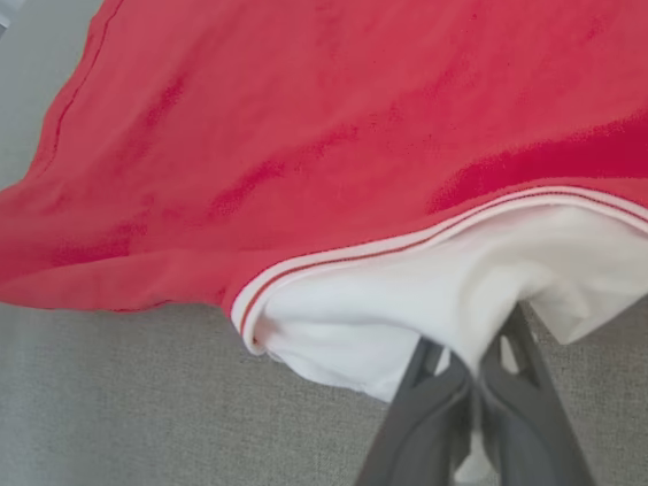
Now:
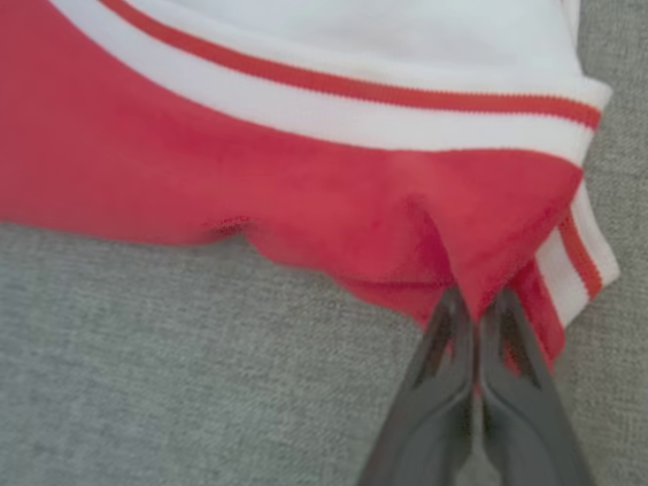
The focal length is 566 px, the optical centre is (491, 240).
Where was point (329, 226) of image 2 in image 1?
[609, 137]
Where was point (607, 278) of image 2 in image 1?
out of view
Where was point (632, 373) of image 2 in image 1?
out of view
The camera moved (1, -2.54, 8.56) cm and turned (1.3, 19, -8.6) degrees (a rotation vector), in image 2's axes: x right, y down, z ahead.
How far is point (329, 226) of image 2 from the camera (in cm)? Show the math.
In image 1: (609, 137)
Lens distortion: small
With the camera's turn undone = (609, 137) rotated by (-1.3, -19, 8.6) degrees = (433, 156)
Disparity in x = 433 - 329 = 104 px
Pixels from centre = 433 - 491 = -58 px
Depth = (focal length * move right - pixels from centre * move ahead) / disparity = (566 * 1 - (-58) * 8.56) / 104 = (566 - (-496.48)) / 104 = 1062.48 / 104 = 10.2 cm
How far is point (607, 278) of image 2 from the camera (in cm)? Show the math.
In image 1: out of view, so can't triangulate
Depth by eye ~ 10.9 cm
